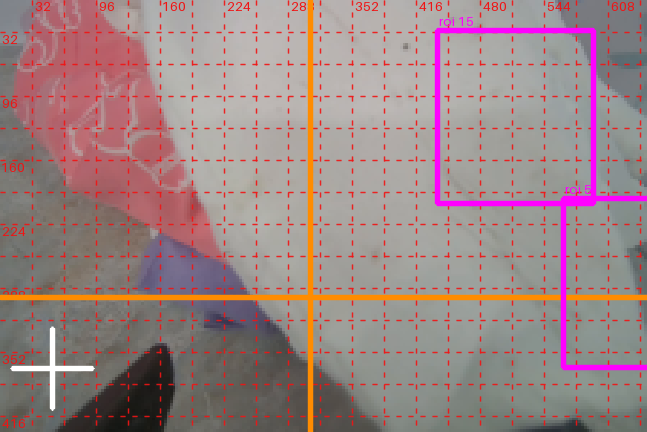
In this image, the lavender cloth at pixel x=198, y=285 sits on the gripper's left.
